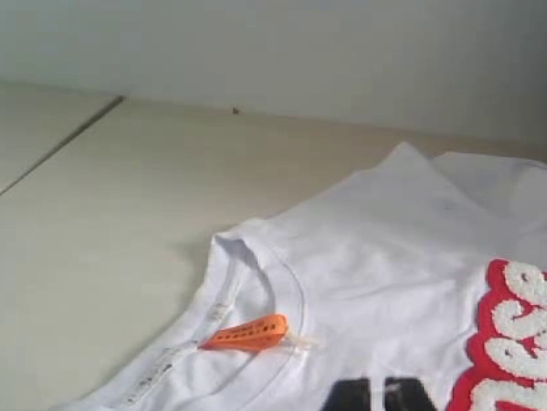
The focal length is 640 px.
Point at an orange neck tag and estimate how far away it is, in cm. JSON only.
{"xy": [257, 335], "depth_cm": 36.2}
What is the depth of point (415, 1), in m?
0.567
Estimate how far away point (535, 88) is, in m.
0.600
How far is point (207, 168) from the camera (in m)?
0.552
